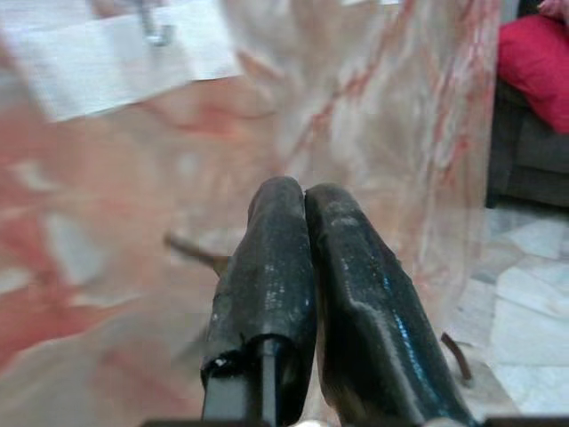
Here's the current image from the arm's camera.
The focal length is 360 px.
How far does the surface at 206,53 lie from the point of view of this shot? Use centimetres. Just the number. 17.2
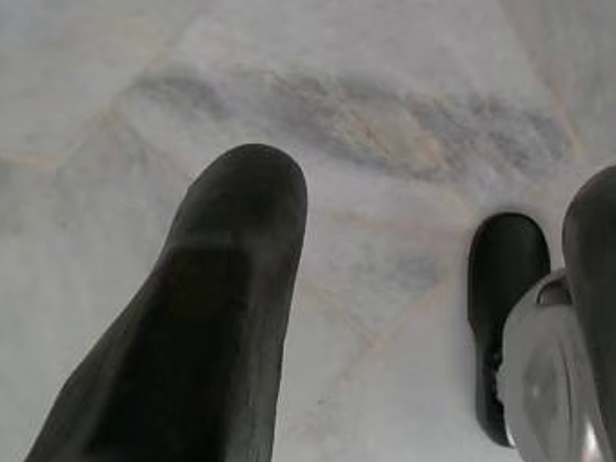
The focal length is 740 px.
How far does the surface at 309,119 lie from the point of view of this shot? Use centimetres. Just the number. 66.1
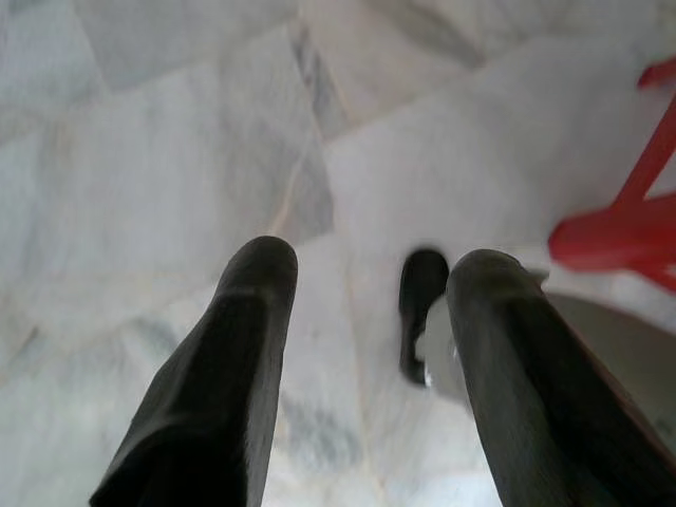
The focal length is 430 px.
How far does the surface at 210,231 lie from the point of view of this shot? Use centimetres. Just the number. 65.4
